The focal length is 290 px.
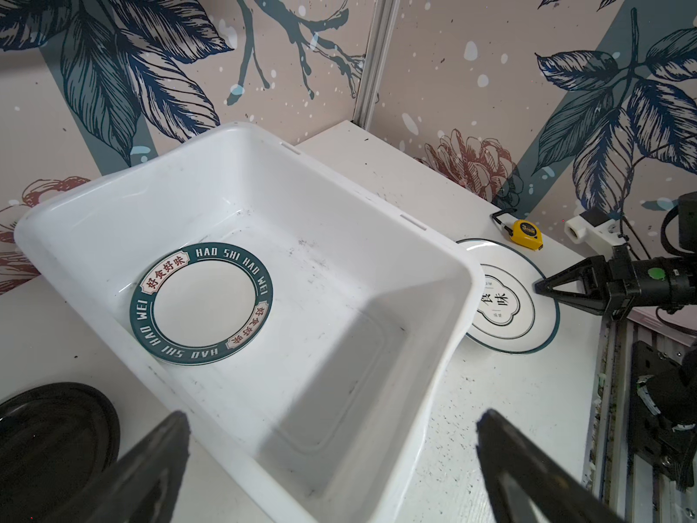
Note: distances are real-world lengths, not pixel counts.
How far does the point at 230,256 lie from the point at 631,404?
0.636 meters

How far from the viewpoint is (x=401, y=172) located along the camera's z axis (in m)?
0.720

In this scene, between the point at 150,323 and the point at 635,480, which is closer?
the point at 150,323

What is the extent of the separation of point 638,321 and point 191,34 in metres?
0.870

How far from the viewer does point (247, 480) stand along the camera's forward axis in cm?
19.5

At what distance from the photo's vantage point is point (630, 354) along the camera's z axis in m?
0.522

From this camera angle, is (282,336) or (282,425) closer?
(282,425)

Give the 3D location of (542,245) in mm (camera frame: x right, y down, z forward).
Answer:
(394, -31, 626)

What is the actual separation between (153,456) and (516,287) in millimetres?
567

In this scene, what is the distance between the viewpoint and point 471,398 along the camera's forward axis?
16.40 inches

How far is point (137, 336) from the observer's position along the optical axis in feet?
1.121

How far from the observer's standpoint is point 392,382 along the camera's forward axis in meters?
0.399

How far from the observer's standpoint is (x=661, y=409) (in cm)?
45.4

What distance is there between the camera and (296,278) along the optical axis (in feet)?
1.547

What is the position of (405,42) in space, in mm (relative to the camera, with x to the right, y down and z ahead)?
(133, -487, 697)

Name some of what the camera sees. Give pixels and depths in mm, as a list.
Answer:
- black plate (20, 449): 278 mm
- white plastic bin (334, 253): 479 mm
- yellow tape measure (527, 234): 629 mm

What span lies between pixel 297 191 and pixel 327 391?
271 millimetres

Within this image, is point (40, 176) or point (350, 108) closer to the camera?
point (40, 176)
